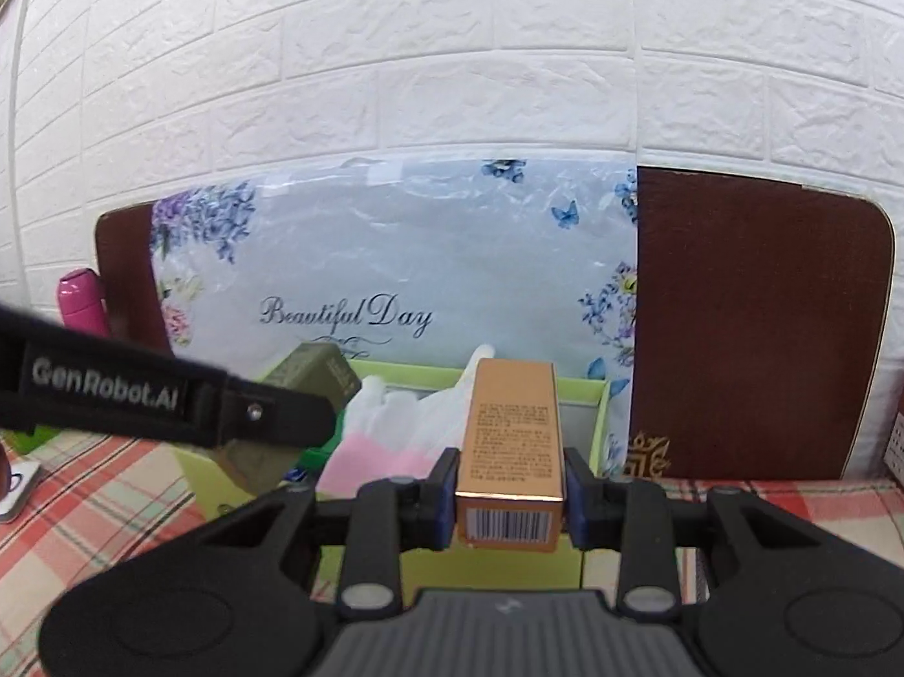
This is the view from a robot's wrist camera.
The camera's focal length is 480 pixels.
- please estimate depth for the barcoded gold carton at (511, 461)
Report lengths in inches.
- 5.1 in.
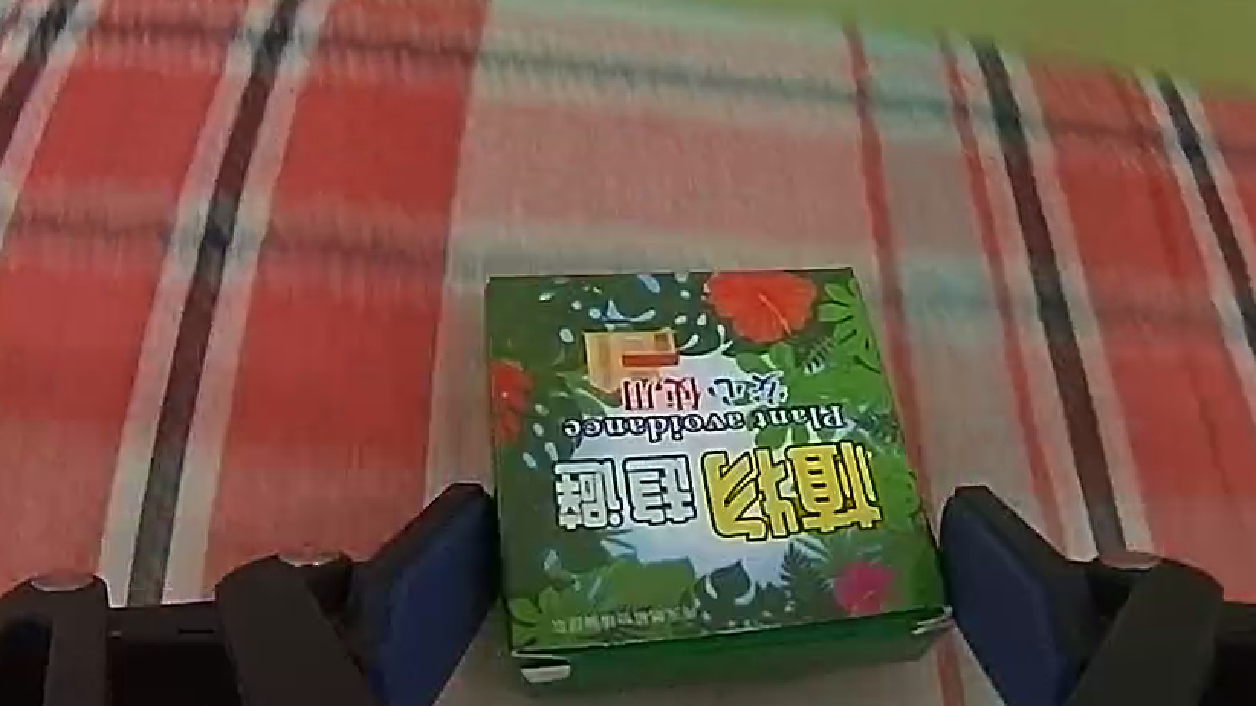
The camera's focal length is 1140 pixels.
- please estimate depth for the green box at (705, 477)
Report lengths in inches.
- 5.6 in.
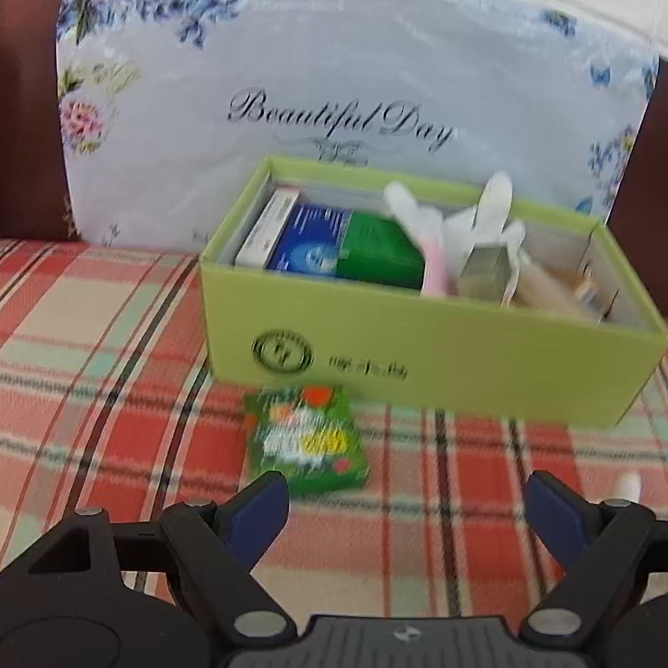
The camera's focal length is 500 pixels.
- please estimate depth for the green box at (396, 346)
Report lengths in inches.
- 10.9 in.
